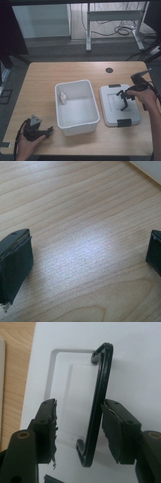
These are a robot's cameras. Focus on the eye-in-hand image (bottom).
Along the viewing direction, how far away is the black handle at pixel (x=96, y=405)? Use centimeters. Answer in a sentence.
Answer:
From the viewpoint of this photo, the black handle at pixel (x=96, y=405) is 10.1cm away.
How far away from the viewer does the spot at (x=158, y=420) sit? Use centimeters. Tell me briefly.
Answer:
The depth of the spot at (x=158, y=420) is 14.7cm.
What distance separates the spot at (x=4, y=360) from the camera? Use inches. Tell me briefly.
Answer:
The camera is separated from the spot at (x=4, y=360) by 9.1in.
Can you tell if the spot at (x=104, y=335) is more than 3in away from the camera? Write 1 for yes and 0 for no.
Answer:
1
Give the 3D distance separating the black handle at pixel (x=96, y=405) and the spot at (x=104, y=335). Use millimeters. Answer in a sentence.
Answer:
From the black handle at pixel (x=96, y=405) to the spot at (x=104, y=335) it is 98mm.
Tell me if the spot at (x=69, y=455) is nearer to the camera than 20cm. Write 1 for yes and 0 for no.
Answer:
1
